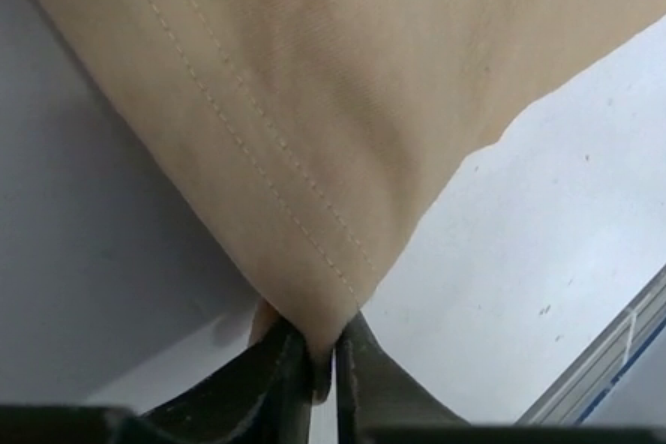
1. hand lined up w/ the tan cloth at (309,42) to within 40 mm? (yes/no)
no
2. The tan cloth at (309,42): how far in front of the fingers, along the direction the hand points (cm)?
Roughly 3.4 cm.
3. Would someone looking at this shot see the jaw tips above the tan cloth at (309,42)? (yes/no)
No.
